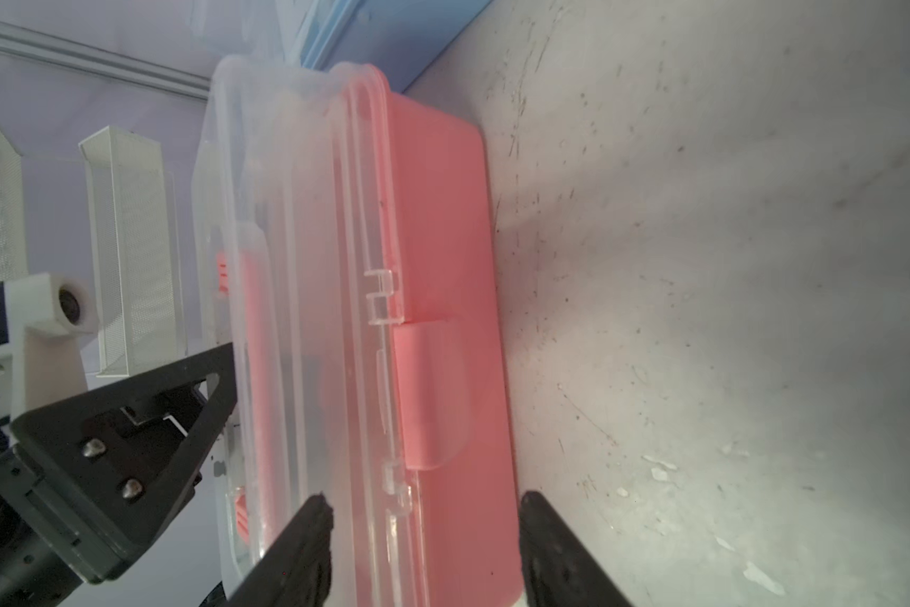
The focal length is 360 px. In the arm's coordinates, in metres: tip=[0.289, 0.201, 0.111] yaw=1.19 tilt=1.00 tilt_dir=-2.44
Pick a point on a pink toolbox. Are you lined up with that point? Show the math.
Pink toolbox: at (340, 183)
Going straight down, the gripper lands at: (607, 433)
Gap right in the picture ≈ -0.056 m
Gap up in the picture ≈ 0.093 m
Picture right, in the arm's axes = (cos(yaw), sin(yaw)) = (cos(1.19), sin(1.19)) = (0.372, 0.928)
Picture up, in the arm's axes = (-sin(yaw), cos(yaw)) = (-0.928, 0.372)
Move = gap right * picture right + gap up * picture up = -0.056 * (0.372, 0.928) + 0.093 * (-0.928, 0.372) = (-0.107, -0.017) m
Target = tip + move = (0.289, 0.201) + (-0.107, -0.017) = (0.182, 0.184) m
Distance to move = sqrt((-0.107)^2 + (-0.017)^2) = 0.108 m
Lined up (within 0.02 m)? 0.108 >= 0.02, so no
